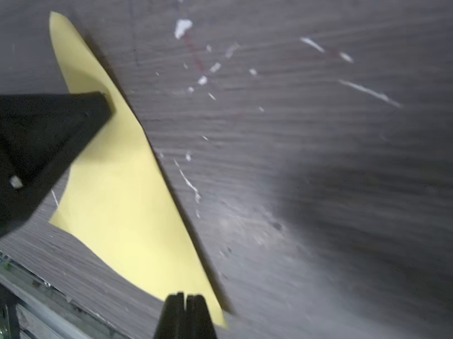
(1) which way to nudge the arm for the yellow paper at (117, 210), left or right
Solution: left
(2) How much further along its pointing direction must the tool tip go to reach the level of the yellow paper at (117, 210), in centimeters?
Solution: 8.8 centimeters
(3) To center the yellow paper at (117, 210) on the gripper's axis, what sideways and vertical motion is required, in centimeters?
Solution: left by 5.1 centimeters, down by 3.0 centimeters
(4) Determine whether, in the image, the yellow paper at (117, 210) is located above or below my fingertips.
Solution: above
